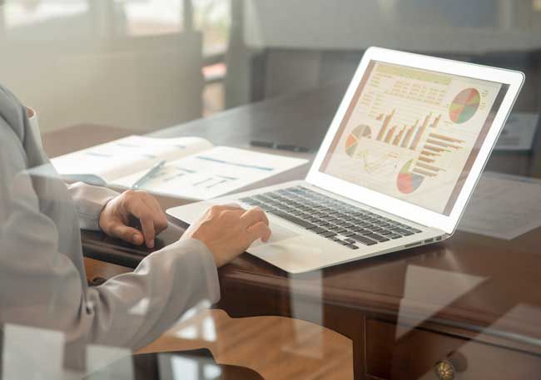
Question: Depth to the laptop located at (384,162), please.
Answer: Approx. 1.48 m.

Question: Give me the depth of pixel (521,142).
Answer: Approx. 2.19 m.

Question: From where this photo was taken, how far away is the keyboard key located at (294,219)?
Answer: Approx. 1.42 m.

